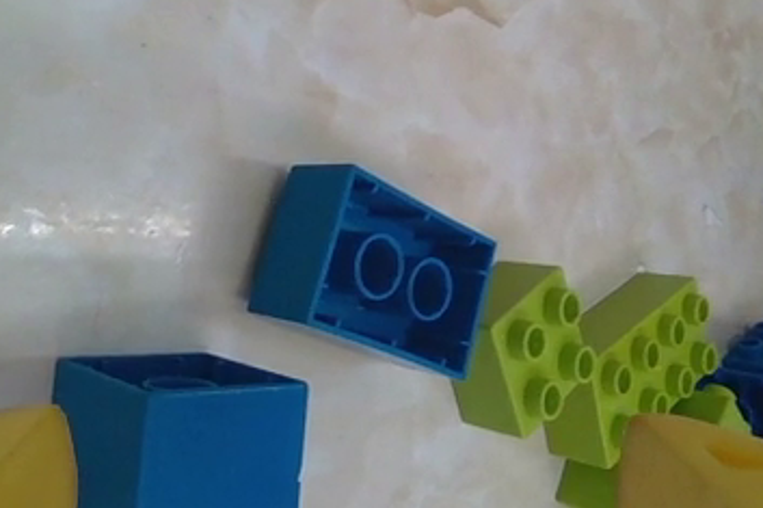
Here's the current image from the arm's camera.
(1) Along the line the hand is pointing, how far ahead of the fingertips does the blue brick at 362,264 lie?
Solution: 7.6 cm
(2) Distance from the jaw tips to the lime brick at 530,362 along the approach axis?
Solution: 8.7 cm
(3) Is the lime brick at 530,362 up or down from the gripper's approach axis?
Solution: Down
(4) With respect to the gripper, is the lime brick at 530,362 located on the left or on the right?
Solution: Right
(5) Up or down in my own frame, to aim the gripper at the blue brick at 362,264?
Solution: Down
